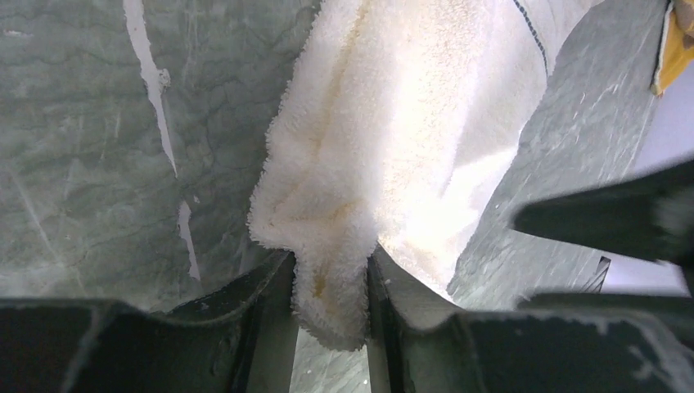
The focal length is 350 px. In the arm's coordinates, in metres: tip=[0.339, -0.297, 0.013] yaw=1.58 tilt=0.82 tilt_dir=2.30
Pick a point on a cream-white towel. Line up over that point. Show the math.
Cream-white towel: at (411, 100)
Going straight down, the gripper lands at: (318, 231)
Gap right in the image ≈ 0.028 m
Gap up in the image ≈ 0.057 m
Image right, in the arm's axes = (cos(yaw), sin(yaw)) = (cos(1.58), sin(1.58)) = (-0.009, 1.000)
Image up, in the arm's axes = (-sin(yaw), cos(yaw)) = (-1.000, -0.009)
Move = gap right × image right + gap up × image up = 0.028 × (-0.009, 1.000) + 0.057 × (-1.000, -0.009) = (-0.057, 0.027) m
Target = tip + move = (0.339, -0.297) + (-0.057, 0.027) = (0.282, -0.270) m
Distance to move = √((-0.057)² + 0.027²) = 0.063 m
Already lined up (within 0.02 m)? 0.063 ≥ 0.02, so no
